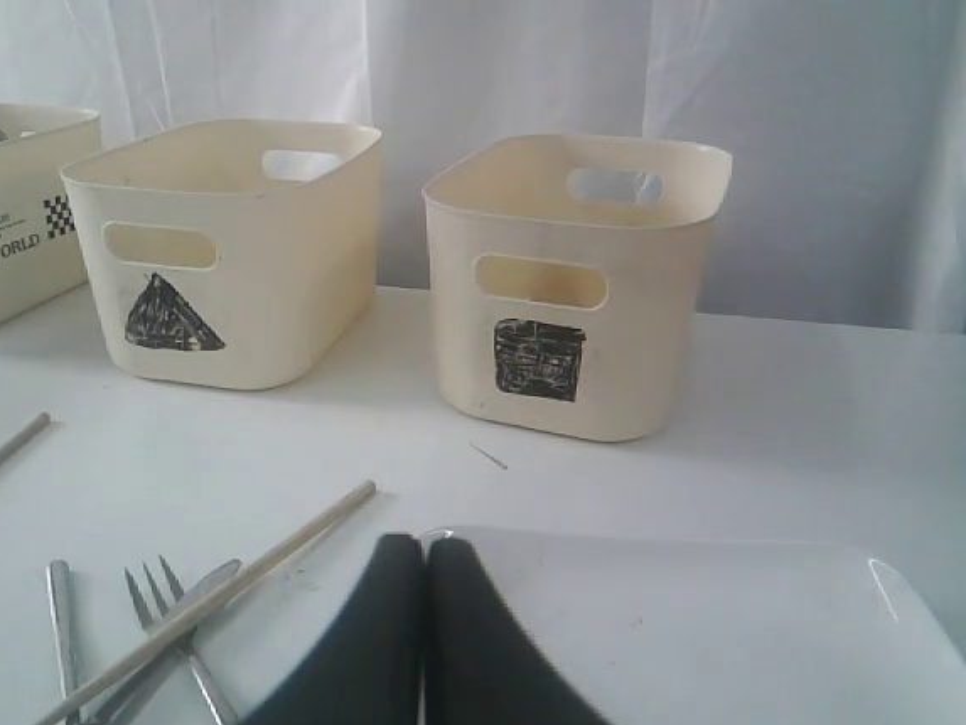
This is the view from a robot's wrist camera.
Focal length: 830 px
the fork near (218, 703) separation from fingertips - 10 inches.
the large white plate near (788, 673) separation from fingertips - 11 inches.
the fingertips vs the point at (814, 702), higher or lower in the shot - Higher.
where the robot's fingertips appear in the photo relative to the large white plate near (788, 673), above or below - Above.
